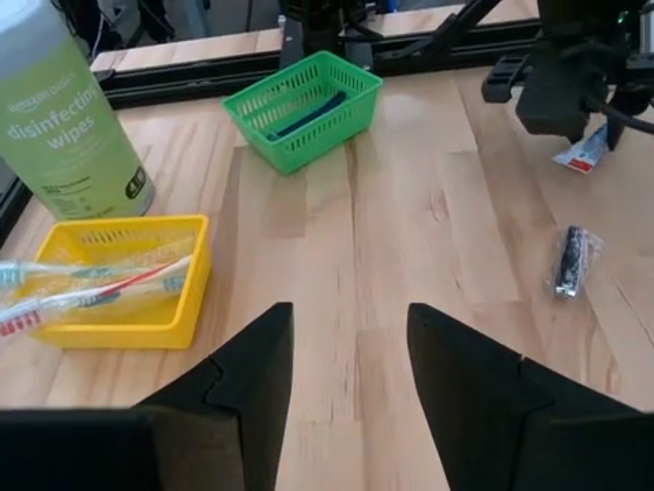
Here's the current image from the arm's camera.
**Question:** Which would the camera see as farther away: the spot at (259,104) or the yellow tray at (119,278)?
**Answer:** The spot at (259,104).

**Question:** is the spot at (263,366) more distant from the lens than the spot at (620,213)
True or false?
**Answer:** False.

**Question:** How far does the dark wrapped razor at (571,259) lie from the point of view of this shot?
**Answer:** Around 14.4 in.

